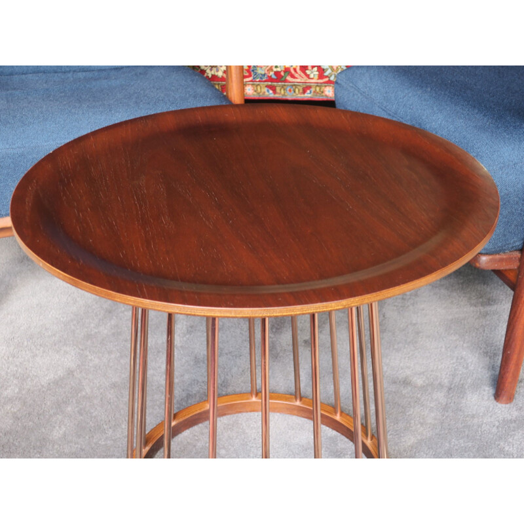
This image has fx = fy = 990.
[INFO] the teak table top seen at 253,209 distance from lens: 44.0 inches.
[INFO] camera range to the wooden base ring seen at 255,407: 58.3 inches.
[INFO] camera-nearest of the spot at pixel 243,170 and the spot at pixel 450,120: The spot at pixel 243,170.
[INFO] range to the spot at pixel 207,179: 46.7 inches.
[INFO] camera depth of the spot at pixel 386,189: 45.2 inches.
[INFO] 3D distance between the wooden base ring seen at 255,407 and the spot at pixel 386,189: 18.8 inches.
